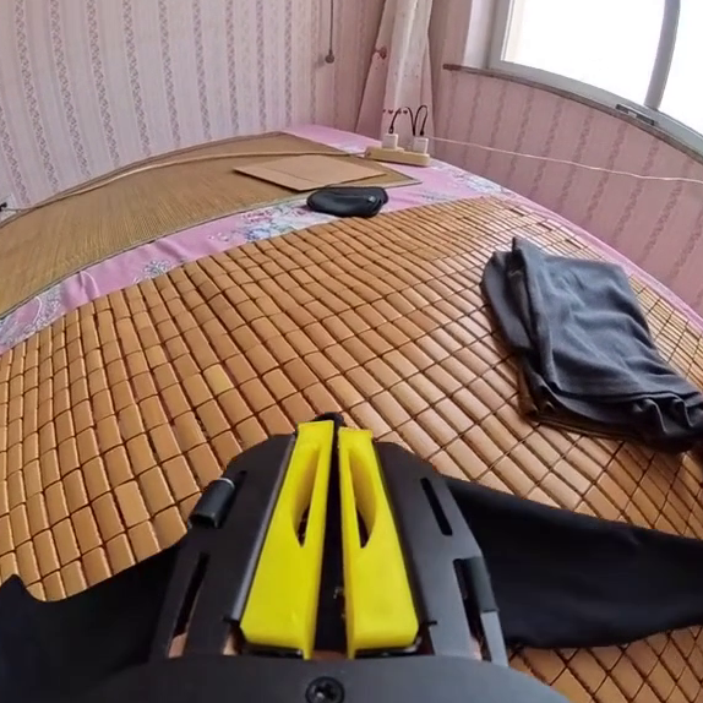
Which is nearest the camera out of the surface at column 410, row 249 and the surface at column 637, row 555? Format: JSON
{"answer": "surface at column 637, row 555"}
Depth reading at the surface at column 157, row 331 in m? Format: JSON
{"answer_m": 0.408}
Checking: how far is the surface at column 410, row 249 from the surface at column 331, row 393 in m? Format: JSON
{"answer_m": 0.351}
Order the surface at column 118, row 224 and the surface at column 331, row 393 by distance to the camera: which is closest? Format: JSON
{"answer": "surface at column 331, row 393"}
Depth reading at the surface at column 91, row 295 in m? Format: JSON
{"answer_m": 0.469}
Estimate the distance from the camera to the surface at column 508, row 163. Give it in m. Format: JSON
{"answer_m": 1.417}
